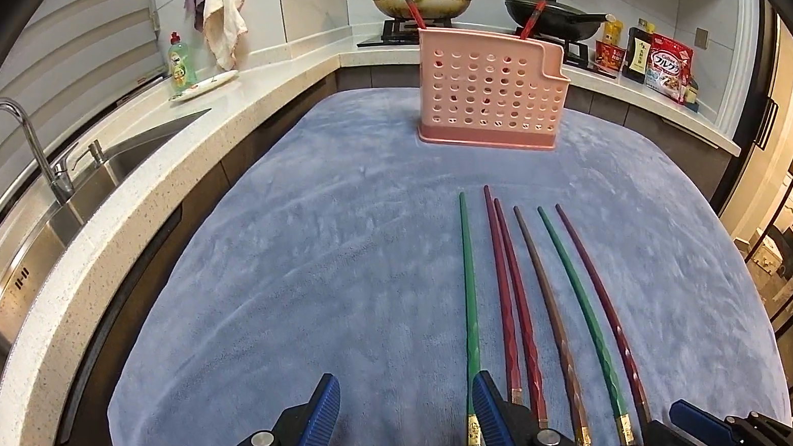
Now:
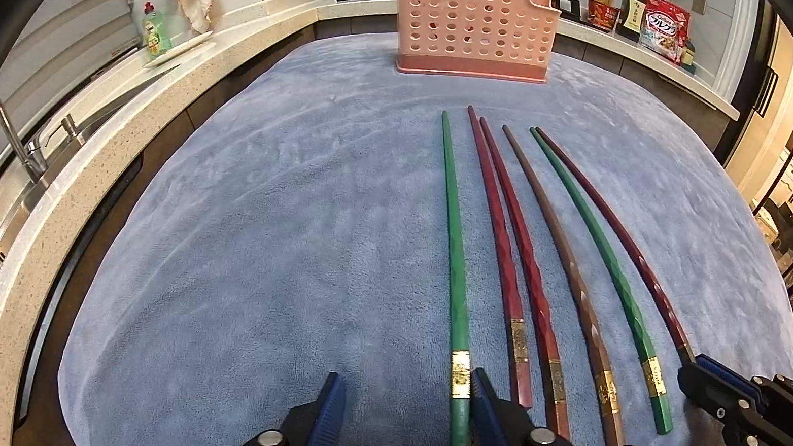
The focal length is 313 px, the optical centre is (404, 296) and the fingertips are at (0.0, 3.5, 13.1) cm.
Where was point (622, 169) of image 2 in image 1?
[617, 242]
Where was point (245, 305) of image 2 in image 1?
[303, 371]
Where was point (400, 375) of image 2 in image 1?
[428, 430]
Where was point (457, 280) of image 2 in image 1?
[472, 356]
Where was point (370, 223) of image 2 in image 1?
[404, 306]
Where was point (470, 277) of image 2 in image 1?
[482, 354]
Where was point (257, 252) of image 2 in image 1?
[310, 326]
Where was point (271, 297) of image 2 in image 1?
[325, 366]
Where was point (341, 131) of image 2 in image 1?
[373, 210]
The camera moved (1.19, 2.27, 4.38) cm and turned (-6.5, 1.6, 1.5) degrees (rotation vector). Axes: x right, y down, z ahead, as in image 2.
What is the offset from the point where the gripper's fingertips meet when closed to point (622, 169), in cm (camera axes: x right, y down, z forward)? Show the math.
In image 1: (617, 242)
Lens distortion: too large to triangulate
Depth ≈ 20.3 cm
Right of the camera ≈ 18.6 cm
Down from the camera ≈ -10.9 cm
Offset = (right, down, depth) - fingertips = (18.6, -10.9, 20.3) - (0.0, 3.5, 13.1) = (18.6, -14.4, 7.2) cm
Would closing now pinch that exact spot? no
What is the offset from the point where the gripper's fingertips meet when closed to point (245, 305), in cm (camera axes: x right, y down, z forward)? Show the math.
In image 1: (303, 371)
Lens distortion: too large to triangulate
Depth ≈ 13.9 cm
Right of the camera ≈ -7.8 cm
Down from the camera ≈ 0.4 cm
Offset = (right, down, depth) - fingertips = (-7.8, 0.4, 13.9) - (0.0, 3.5, 13.1) = (-7.8, -3.1, 0.8) cm
Would closing now pinch that exact spot? no
